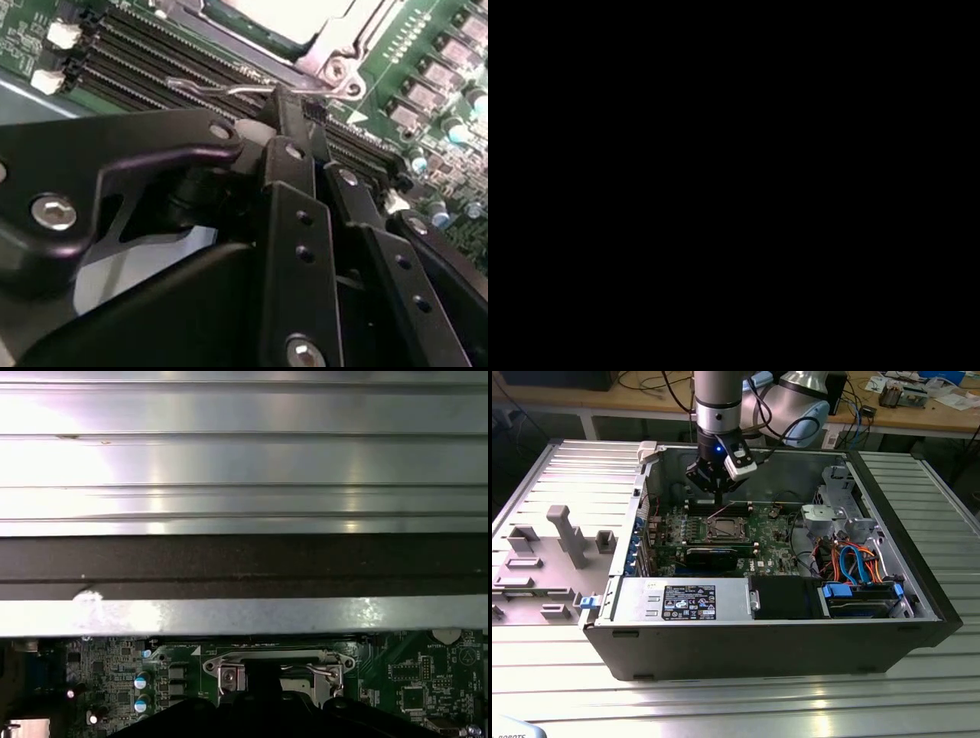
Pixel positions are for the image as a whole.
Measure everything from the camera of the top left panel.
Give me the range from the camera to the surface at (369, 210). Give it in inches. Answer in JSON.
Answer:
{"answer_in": 4.6}
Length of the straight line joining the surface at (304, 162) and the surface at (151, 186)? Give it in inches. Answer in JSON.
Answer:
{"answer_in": 1.5}
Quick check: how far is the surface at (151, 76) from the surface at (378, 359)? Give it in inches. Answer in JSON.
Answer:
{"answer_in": 5.8}
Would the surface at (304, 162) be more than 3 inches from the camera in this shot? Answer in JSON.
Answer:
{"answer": true}
